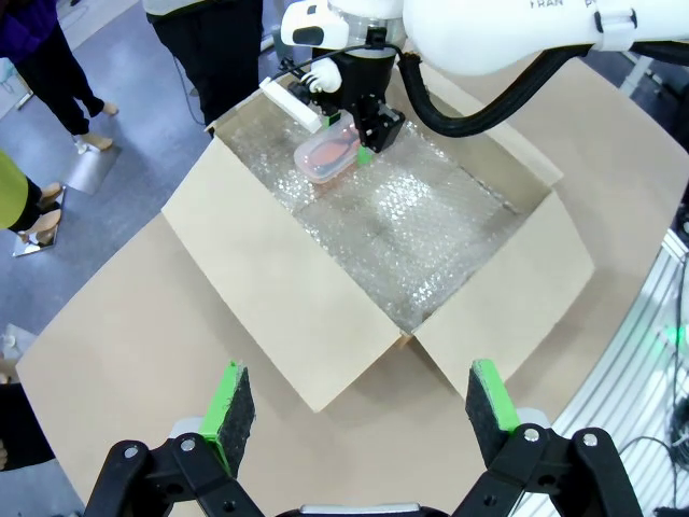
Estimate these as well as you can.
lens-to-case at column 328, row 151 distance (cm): 50.5
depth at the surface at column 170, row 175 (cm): 166.0
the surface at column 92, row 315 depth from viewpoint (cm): 50.0
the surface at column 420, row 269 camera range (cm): 48.8
